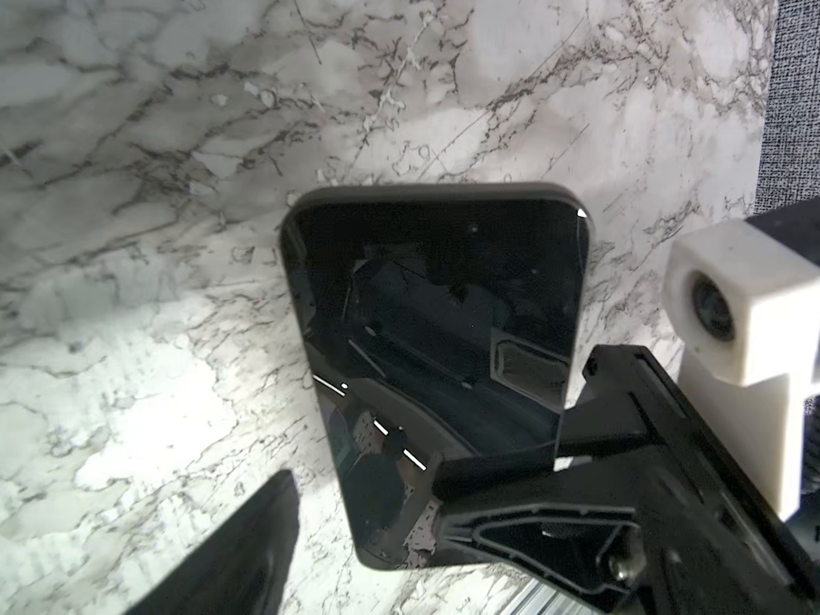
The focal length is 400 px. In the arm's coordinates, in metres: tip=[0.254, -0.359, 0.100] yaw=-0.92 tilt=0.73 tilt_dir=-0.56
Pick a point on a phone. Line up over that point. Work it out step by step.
Phone: pixel (439, 278)
Where the gripper would land: (392, 430)
Gap right in the image ≈ 0.003 m
Gap up in the image ≈ 0.047 m
Image right, in the arm's axes = (cos(yaw), sin(yaw)) = (cos(-0.92), sin(-0.92)) = (0.606, -0.796)
Image up, in the arm's axes = (-sin(yaw), cos(yaw)) = (0.796, 0.606)
Move = gap right · image right + gap up · image up = 0.003 · (0.606, -0.796) + 0.047 · (0.796, 0.606) = (0.039, 0.026) m
Goal = tip + move = (0.254, -0.359) + (0.039, 0.026) = (0.293, -0.333) m
Distance to move = √(0.039² + 0.026²) = 0.047 m
Already lined up (within 0.02 m)? 0.047 ≥ 0.02, so no
